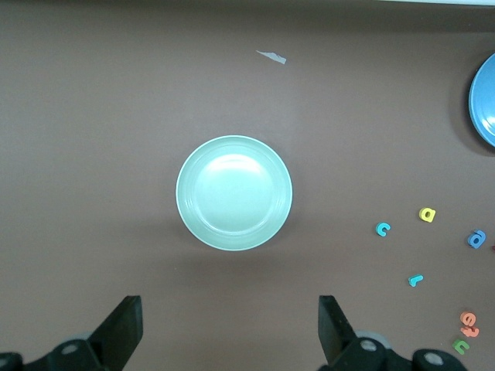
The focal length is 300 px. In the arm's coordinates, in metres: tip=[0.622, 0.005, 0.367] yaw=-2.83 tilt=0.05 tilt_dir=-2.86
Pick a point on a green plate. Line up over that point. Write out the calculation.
Green plate: at (234, 193)
Going straight down, the gripper lands at: (234, 205)
Gap right in the picture ≈ 0.002 m
Gap up in the picture ≈ 0.022 m
Picture right, in the arm's axes = (cos(yaw), sin(yaw)) = (cos(-2.83), sin(-2.83)) = (-0.952, -0.307)
Picture up, in the arm's axes = (-sin(yaw), cos(yaw)) = (0.307, -0.952)
Move = gap right × picture right + gap up × picture up = 0.002 × (-0.952, -0.307) + 0.022 × (0.307, -0.952) = (0.005, -0.022) m
New position = tip + move = (0.622, 0.005) + (0.005, -0.022) = (0.627, -0.017) m
Length of the move = √(0.005² + (-0.022)²) = 0.023 m
Lined up before the move (within 0.02 m)? 0.023 ≥ 0.02, so no
